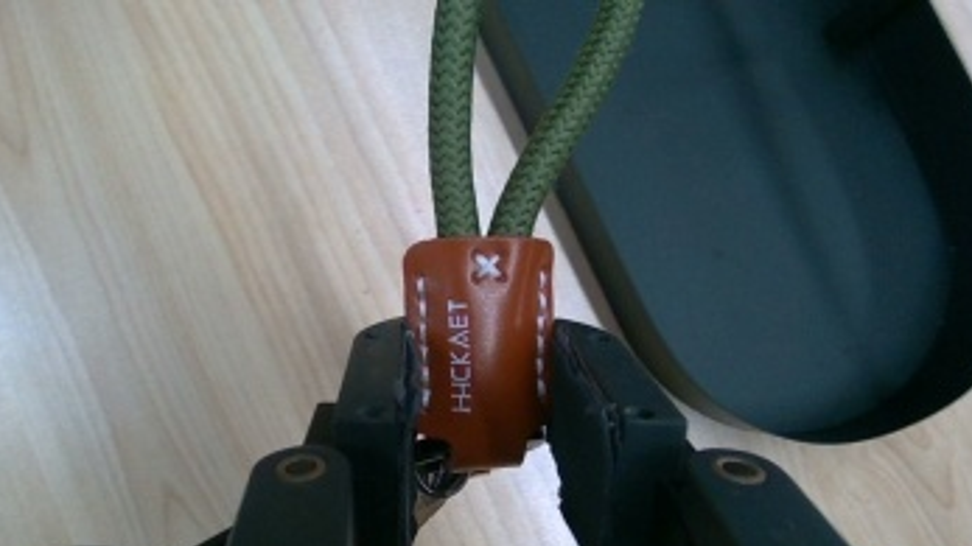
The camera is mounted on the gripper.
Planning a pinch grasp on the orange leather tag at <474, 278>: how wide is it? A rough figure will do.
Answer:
Roughly 20 mm
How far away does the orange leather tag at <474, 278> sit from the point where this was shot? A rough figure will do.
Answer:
Roughly 93 mm
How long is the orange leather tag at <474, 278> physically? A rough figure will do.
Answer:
Roughly 36 mm
